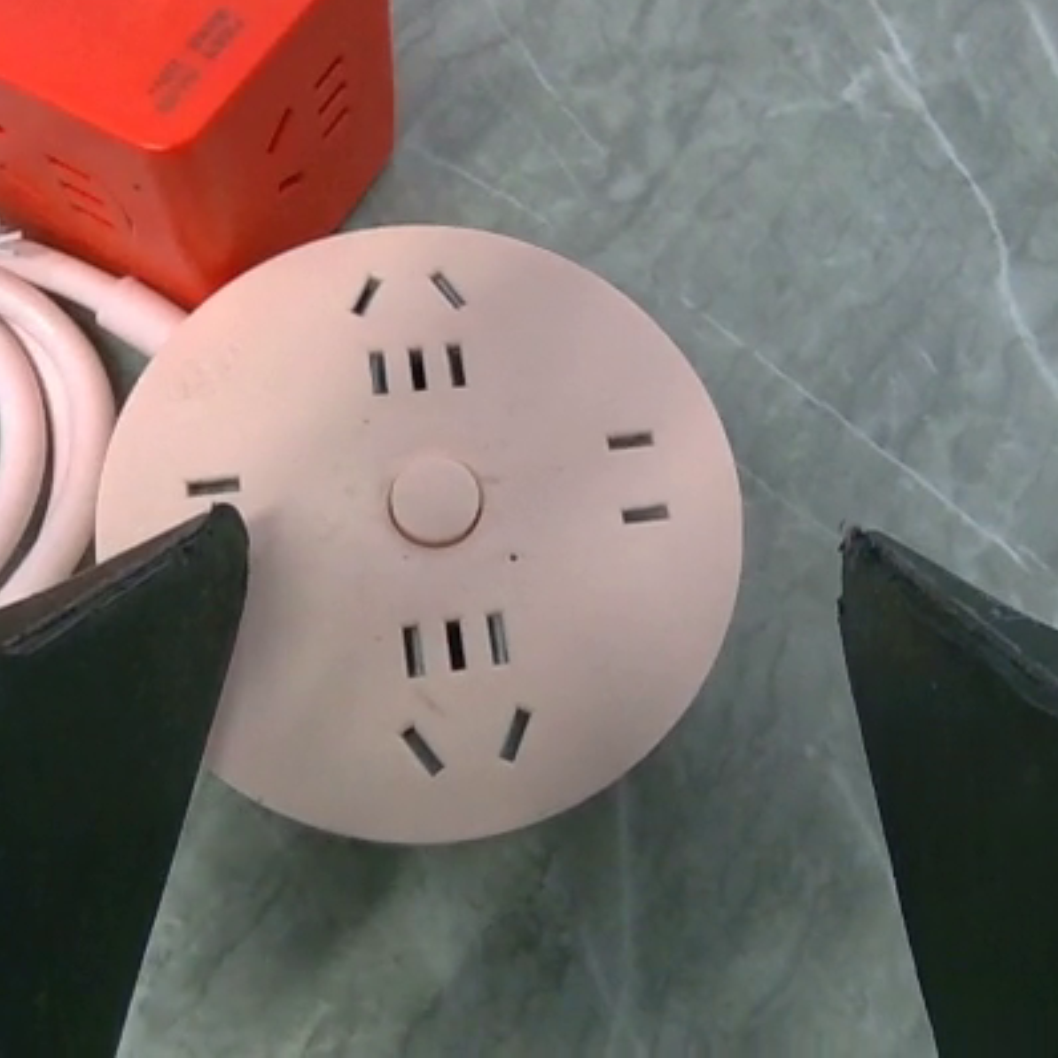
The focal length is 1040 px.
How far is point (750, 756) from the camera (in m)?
0.186
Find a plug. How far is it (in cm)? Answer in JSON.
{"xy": [126, 9], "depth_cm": 14.8}
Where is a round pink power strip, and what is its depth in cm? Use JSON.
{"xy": [474, 466], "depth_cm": 16.8}
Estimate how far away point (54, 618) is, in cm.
10.4
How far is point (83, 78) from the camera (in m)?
0.143
